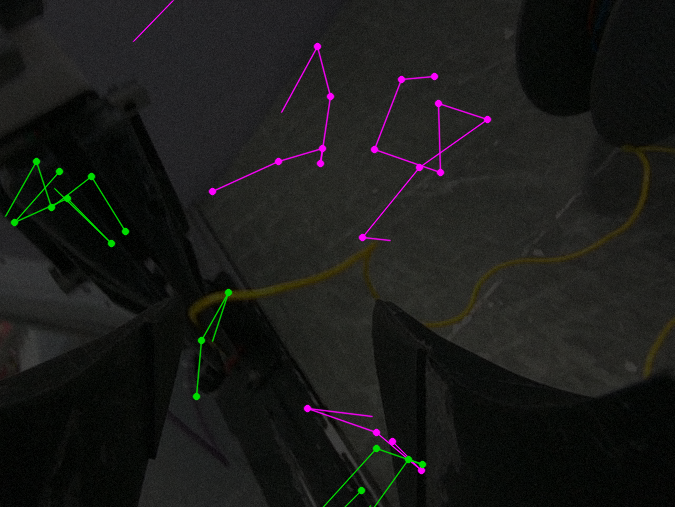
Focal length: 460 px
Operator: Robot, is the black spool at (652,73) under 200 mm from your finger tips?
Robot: no
